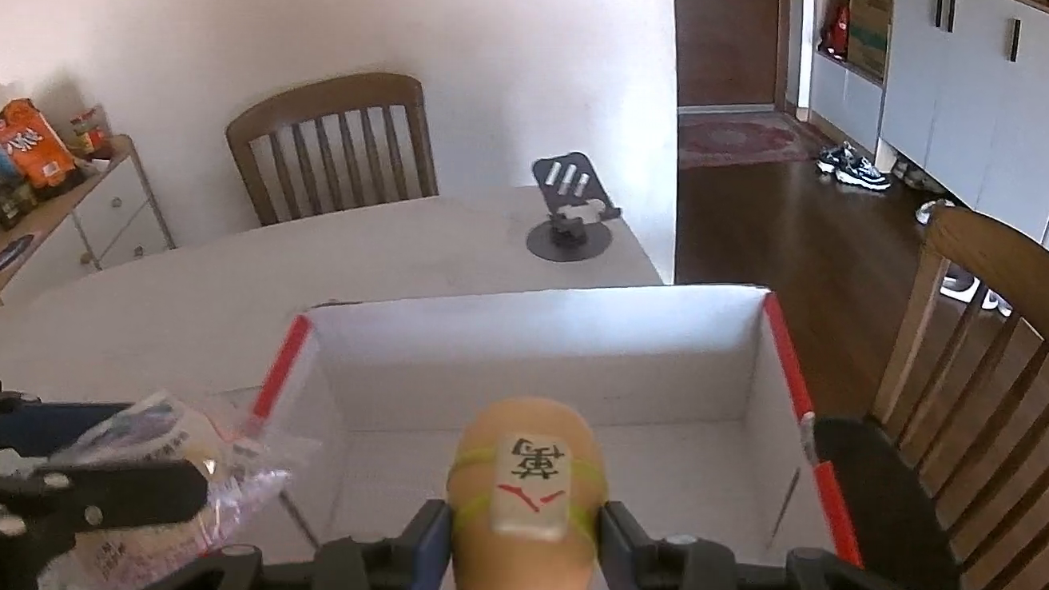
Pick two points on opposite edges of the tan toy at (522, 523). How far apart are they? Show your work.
Actual size: about 3.2 cm
Edges: (454, 523), (596, 523)
Apparent size = 596 - 454 = 142 px
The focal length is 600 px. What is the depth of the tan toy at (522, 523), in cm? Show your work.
Distance = focal length * actual size / apparent size = 600 * 3.2 / 142 = 13.5 cm
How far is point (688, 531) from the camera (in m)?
0.33
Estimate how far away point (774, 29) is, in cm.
246.4
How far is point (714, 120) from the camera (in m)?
2.65
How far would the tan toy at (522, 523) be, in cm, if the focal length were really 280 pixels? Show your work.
Distance = focal length * actual size / apparent size = 280 * 3.2 / 142 = 6.3 cm
